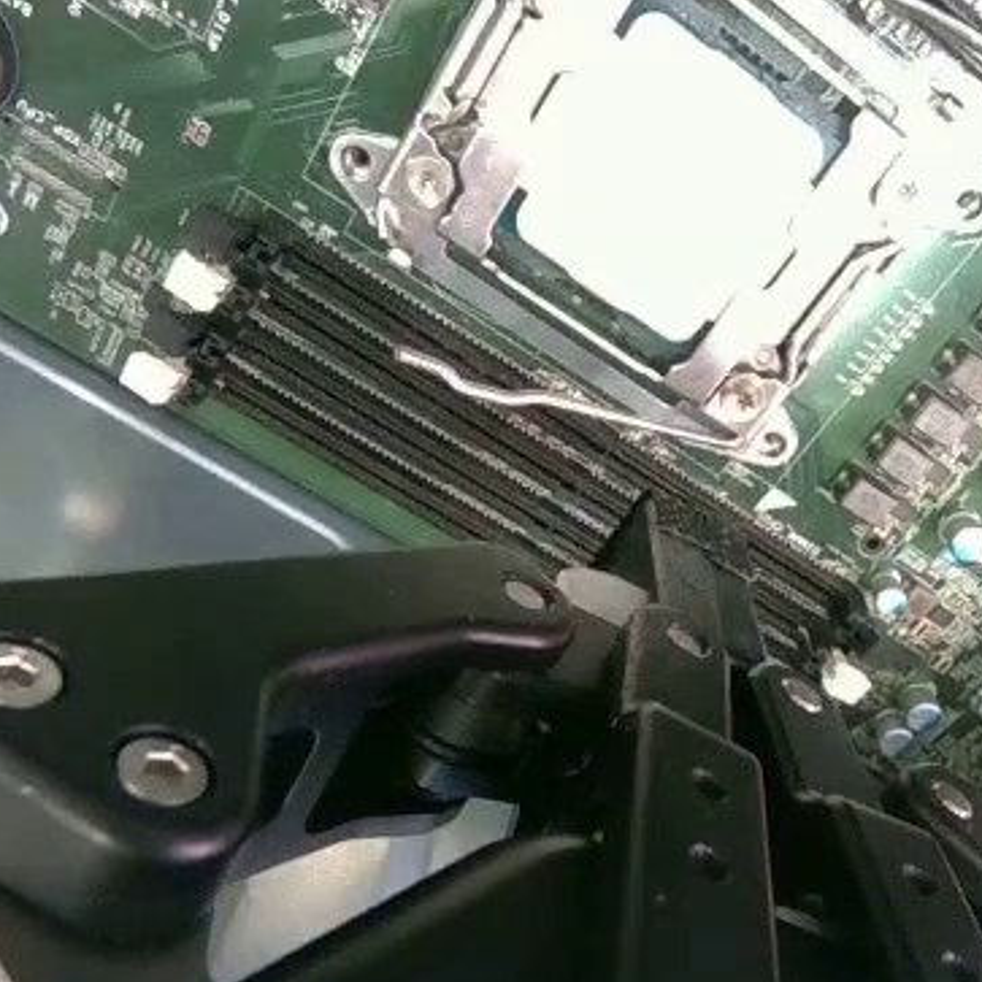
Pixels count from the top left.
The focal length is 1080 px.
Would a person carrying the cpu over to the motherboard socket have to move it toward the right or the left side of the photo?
Left
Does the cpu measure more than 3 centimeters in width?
Yes
